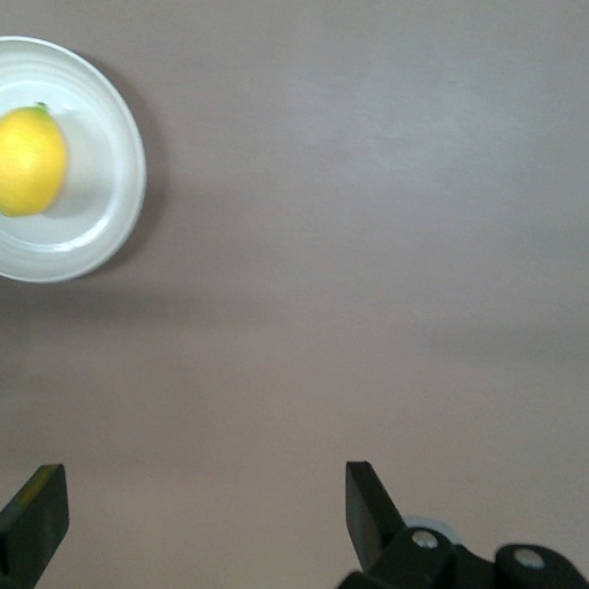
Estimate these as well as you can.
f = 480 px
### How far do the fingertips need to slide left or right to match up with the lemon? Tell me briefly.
14.2 centimeters to the left.

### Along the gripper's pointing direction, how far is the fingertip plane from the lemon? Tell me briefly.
Still 19.4 centimeters.

